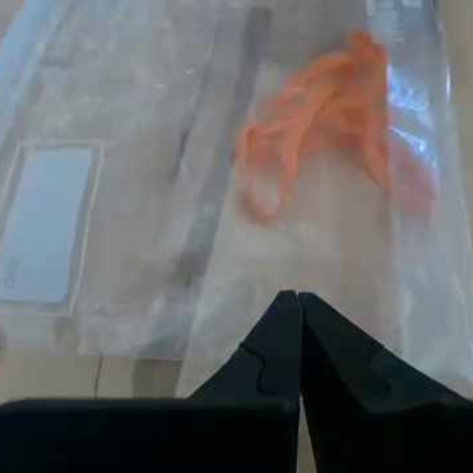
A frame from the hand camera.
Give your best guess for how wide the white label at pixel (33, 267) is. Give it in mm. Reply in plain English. For the white label at pixel (33, 267), the width is 20 mm.
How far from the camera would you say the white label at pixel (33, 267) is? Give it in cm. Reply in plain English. The z-distance from the camera to the white label at pixel (33, 267) is 11.6 cm.
